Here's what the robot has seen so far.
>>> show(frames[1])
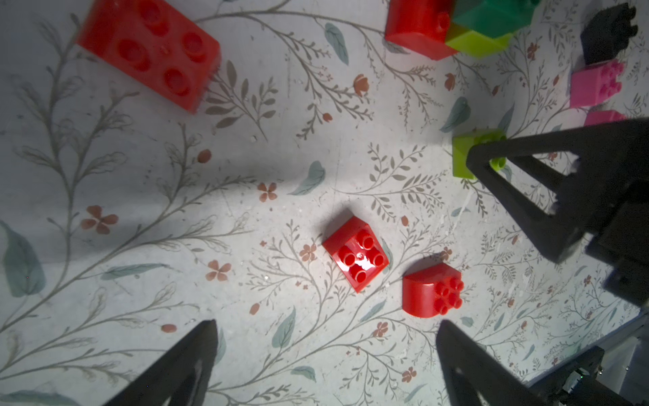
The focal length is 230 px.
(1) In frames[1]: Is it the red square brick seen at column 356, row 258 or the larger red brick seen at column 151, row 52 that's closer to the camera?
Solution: larger red brick
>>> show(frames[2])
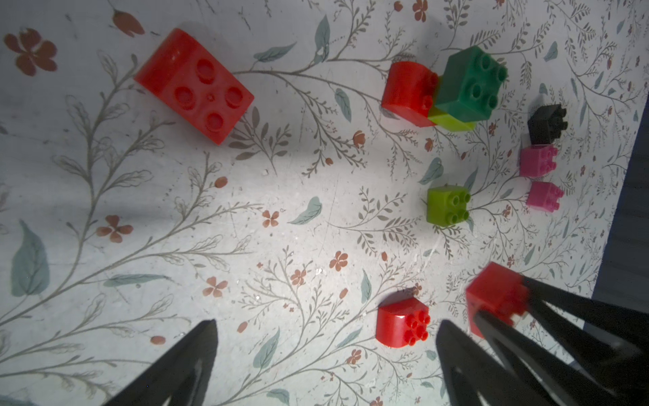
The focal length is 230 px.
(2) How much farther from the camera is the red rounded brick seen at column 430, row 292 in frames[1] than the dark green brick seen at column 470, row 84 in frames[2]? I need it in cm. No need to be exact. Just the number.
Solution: 5
